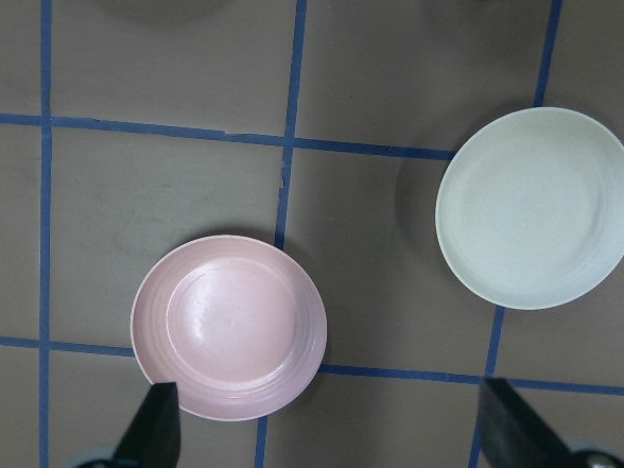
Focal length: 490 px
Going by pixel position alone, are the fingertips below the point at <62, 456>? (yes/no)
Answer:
No.
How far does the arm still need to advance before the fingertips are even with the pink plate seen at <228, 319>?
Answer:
0.354 m.
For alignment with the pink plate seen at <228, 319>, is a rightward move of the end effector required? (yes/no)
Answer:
no
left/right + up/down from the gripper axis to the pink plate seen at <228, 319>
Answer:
Left: 0.077 m / down: 0.095 m.
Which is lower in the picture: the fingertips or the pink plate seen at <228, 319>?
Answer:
The fingertips.
